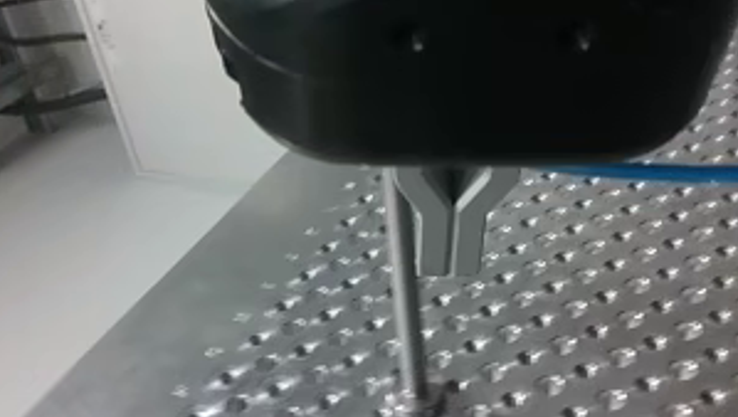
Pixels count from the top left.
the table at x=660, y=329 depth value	26.9 centimeters
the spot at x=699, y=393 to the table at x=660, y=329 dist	3.1 centimeters
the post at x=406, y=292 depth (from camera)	22.5 centimeters
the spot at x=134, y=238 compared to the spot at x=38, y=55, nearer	the spot at x=134, y=238
